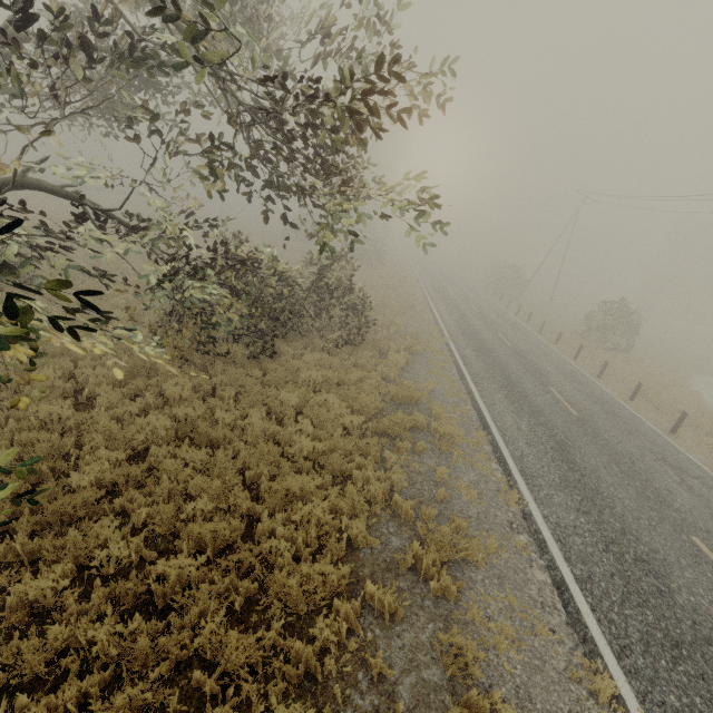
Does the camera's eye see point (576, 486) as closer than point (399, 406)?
Yes

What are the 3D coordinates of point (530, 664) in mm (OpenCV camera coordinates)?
(2378, 4202, 4863)

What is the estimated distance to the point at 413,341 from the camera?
15742mm

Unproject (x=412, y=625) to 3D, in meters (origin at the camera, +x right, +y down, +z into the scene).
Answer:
(0.79, 3.76, 4.98)

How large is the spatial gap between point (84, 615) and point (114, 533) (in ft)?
5.13

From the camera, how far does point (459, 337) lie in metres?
18.9

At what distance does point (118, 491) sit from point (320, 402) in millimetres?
4781

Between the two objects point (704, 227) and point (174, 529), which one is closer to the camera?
point (174, 529)

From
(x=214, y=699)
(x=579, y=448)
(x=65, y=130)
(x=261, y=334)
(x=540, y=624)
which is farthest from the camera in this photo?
(x=65, y=130)

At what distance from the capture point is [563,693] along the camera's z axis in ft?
15.2

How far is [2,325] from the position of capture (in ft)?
11.5

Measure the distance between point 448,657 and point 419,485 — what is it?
323 cm

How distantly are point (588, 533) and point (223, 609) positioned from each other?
6.98 meters

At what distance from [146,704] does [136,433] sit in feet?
14.5

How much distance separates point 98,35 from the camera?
4340 millimetres

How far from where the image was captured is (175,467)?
6.41m

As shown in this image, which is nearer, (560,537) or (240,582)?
(240,582)

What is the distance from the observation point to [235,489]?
6012mm

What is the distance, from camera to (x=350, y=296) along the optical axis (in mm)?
12945

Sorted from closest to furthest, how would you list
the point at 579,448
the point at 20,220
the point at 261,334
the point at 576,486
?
1. the point at 20,220
2. the point at 576,486
3. the point at 579,448
4. the point at 261,334

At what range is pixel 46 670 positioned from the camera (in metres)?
3.57
